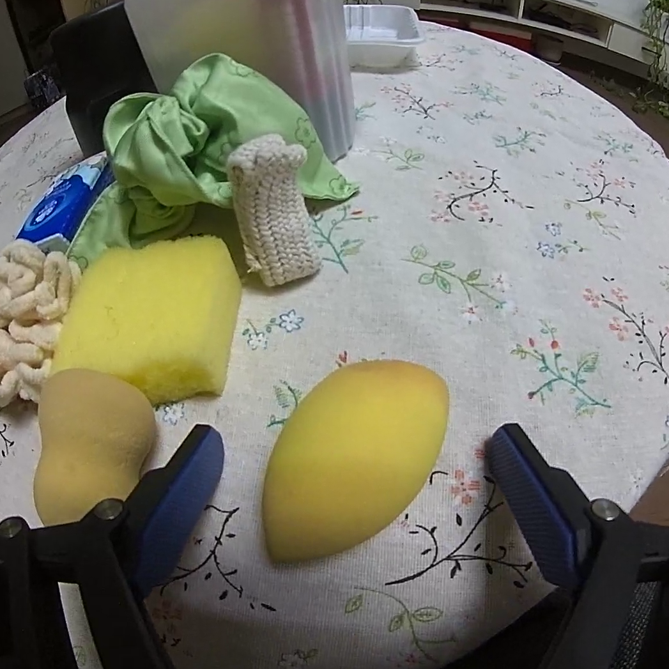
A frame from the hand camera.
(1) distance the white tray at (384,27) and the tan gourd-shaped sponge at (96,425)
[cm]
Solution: That's roughly 49.3cm.
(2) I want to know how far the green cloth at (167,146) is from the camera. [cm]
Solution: Depth: 11.7cm.
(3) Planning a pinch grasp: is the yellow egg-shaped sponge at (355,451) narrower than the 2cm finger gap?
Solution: no
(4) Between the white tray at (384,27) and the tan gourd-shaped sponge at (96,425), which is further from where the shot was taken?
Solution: I think the white tray.
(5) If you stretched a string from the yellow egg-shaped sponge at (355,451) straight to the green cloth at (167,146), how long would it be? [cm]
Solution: Approximately 11.8cm.
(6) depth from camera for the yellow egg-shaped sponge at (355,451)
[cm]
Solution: It's roughly 8.4cm from the lens.
